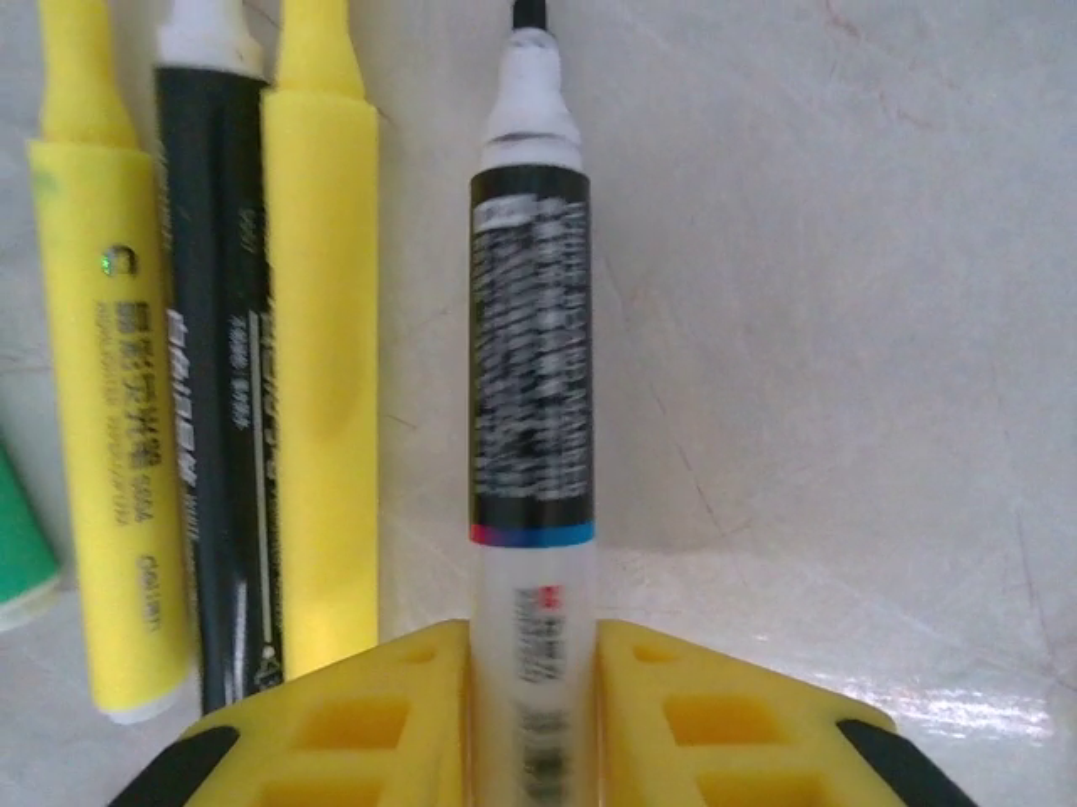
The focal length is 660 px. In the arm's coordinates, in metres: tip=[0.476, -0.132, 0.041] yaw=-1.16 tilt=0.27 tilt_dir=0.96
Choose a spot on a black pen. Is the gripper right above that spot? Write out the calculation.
Black pen: at (221, 387)
Spot straight below the gripper: (534, 655)
Error right in the image ≈ -0.046 m
Error up in the image ≈ 0.037 m
Image right, in the arm's axes = (cos(yaw), sin(yaw)) = (cos(-1.16), sin(-1.16)) = (0.399, -0.917)
Image up, in the arm's axes = (-sin(yaw), cos(yaw)) = (0.917, 0.399)
Move = error right · image right + error up · image up = -0.046 · (0.399, -0.917) + 0.037 · (0.917, 0.399) = (0.016, 0.057) m
New position = tip + move = (0.476, -0.132) + (0.016, 0.057) = (0.492, -0.075) m
Distance to move = √(0.016² + 0.057²) = 0.059 m
Lined up (within 0.02 m)? 0.059 ≥ 0.02, so no
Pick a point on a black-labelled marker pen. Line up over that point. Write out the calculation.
Black-labelled marker pen: at (534, 337)
Spot straight below the gripper: (534, 655)
Error right in the image ≈ 0.002 m
Error up in the image ≈ 0.046 m
Image right, in the arm's axes = (cos(yaw), sin(yaw)) = (cos(-1.16), sin(-1.16)) = (0.399, -0.917)
Image up, in the arm's axes = (-sin(yaw), cos(yaw)) = (0.917, 0.399)
Move = error right · image right + error up · image up = 0.002 · (0.399, -0.917) + 0.046 · (0.917, 0.399) = (0.043, 0.017) m
New position = tip + move = (0.476, -0.132) + (0.043, 0.017) = (0.519, -0.115) m
Distance to move = √(0.043² + 0.017²) = 0.046 m
Lined up already (within 0.02 m)? 0.046 ≥ 0.02, so no
